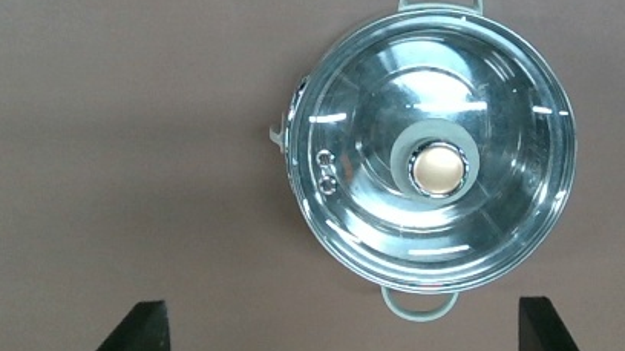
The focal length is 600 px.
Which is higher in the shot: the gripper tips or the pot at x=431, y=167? the pot at x=431, y=167
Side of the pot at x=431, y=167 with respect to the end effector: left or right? right
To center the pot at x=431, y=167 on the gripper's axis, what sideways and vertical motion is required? right by 4.9 cm, down by 2.9 cm
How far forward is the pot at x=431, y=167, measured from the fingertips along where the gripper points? 28.1 cm
